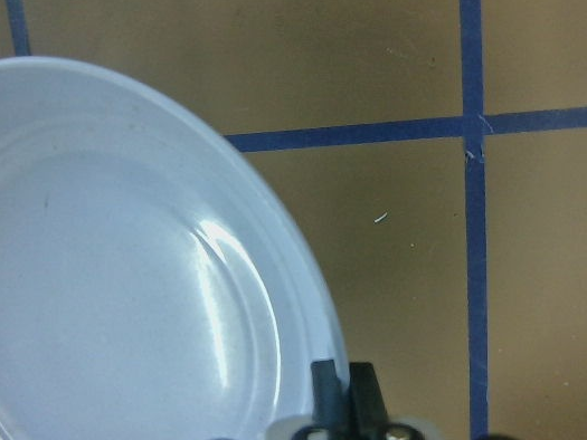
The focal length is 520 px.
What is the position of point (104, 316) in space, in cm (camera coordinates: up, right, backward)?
(-3.6, -7.1, -19.8)

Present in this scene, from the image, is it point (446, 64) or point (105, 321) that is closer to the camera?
point (105, 321)

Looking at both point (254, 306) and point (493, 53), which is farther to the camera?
point (493, 53)

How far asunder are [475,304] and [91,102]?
211 mm

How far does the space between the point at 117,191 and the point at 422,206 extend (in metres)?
0.153

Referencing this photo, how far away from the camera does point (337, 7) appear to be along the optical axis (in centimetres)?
25.5

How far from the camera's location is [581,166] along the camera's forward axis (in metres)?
0.252

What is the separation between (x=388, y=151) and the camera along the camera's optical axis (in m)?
0.266

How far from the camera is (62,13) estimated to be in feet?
0.916

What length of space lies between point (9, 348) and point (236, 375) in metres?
0.093

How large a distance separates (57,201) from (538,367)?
24.9cm

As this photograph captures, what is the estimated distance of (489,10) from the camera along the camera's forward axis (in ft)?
0.798

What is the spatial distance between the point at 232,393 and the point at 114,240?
7.1 cm

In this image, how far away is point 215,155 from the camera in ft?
0.581

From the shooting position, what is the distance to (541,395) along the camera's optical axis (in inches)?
11.04

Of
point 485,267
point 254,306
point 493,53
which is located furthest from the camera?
point 485,267

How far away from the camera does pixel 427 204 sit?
26.8cm

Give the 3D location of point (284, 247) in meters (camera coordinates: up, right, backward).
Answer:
(-0.009, -0.003, -0.179)

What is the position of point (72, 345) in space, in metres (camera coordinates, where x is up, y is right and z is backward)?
(-0.048, -0.085, -0.203)

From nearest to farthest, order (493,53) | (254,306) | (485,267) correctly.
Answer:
(254,306), (493,53), (485,267)

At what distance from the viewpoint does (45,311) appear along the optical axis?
20.2 cm

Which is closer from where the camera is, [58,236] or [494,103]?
[58,236]

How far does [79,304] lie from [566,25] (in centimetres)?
24.6
